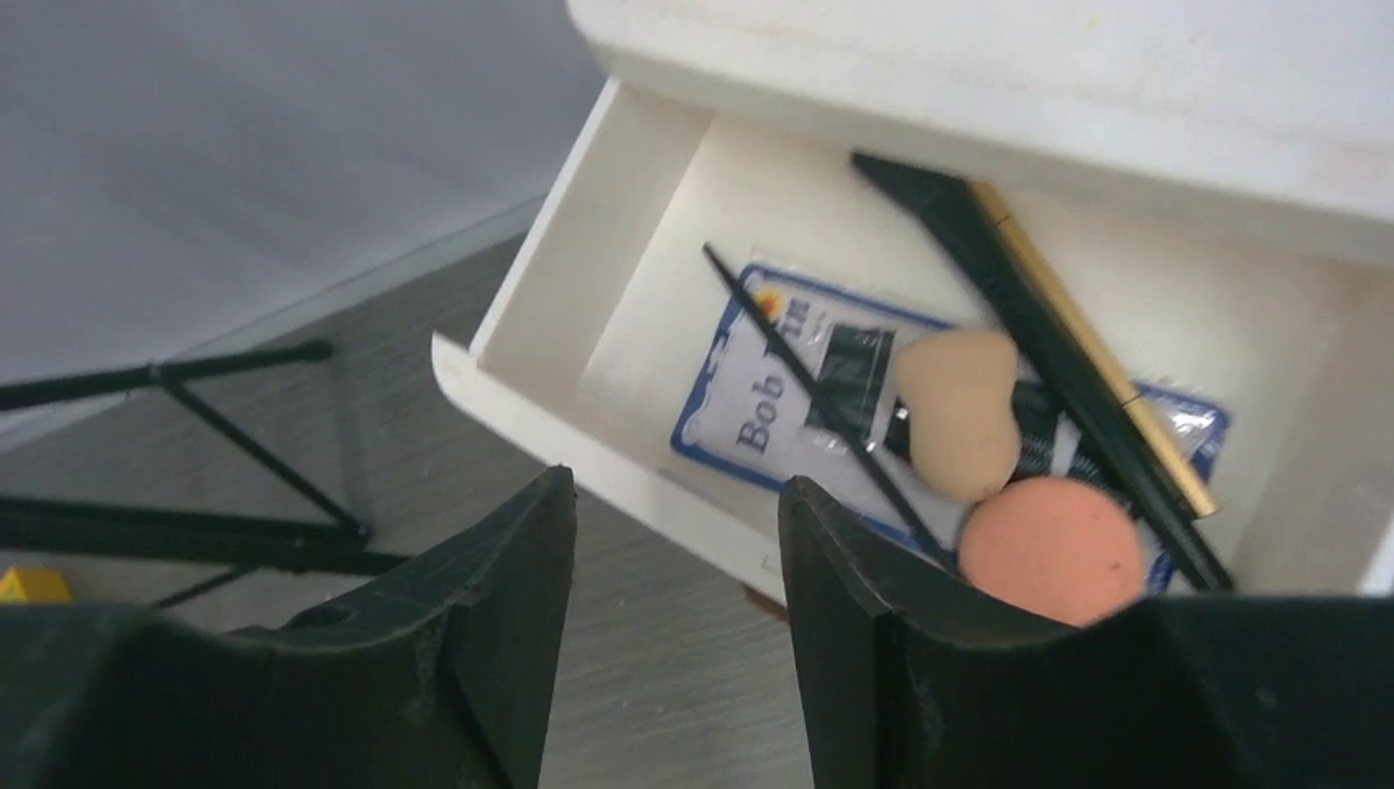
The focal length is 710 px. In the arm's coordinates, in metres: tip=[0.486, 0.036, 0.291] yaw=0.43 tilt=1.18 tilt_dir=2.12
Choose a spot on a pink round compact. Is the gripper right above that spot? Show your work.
Pink round compact: pixel (1047, 549)
Where the gripper would land: (729, 519)
Gap right in the image ≈ 0.088 m
Gap up in the image ≈ -0.006 m
Image right, in the arm's axes = (cos(yaw), sin(yaw)) = (cos(0.43), sin(0.43)) = (0.909, 0.417)
Image up, in the arm's axes = (-sin(yaw), cos(yaw)) = (-0.417, 0.909)
Move = gap right * image right + gap up * image up = 0.088 * (0.909, 0.417) + (-0.006) * (-0.417, 0.909) = (0.082, 0.031) m
New position = tip + move = (0.486, 0.036) + (0.082, 0.031) = (0.568, 0.067) m
Length of the move = sqrt(0.082^2 + 0.031^2) = 0.088 m
Lined up (within 0.02 m)? 0.088 >= 0.02, so no
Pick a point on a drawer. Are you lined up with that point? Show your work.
Drawer: pixel (1251, 324)
Where the gripper would land: (729, 519)
Gap right in the image ≈ 0.159 m
Gap up in the image ≈ 0.064 m
Image right, in the arm's axes = (cos(yaw), sin(yaw)) = (cos(0.43), sin(0.43)) = (0.909, 0.417)
Image up, in the arm's axes = (-sin(yaw), cos(yaw)) = (-0.417, 0.909)
Move = gap right * image right + gap up * image up = 0.159 * (0.909, 0.417) + 0.064 * (-0.417, 0.909) = (0.118, 0.124) m
New position = tip + move = (0.486, 0.036) + (0.118, 0.124) = (0.604, 0.160) m
Length of the move = sqrt(0.118^2 + 0.124^2) = 0.171 m
Lined up (within 0.02 m)? 0.171 >= 0.02, so no
